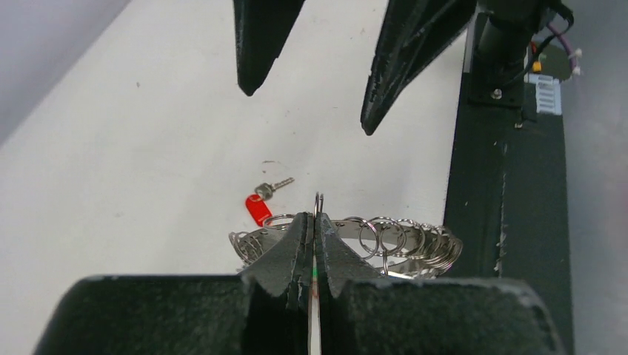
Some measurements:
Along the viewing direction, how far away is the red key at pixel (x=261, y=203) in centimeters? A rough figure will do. 41 centimeters
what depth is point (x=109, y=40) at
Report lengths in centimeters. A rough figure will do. 62 centimeters
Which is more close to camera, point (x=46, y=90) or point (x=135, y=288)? point (x=135, y=288)
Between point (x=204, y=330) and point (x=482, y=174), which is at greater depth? point (x=482, y=174)
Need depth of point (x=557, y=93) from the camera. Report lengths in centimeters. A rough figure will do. 44 centimeters
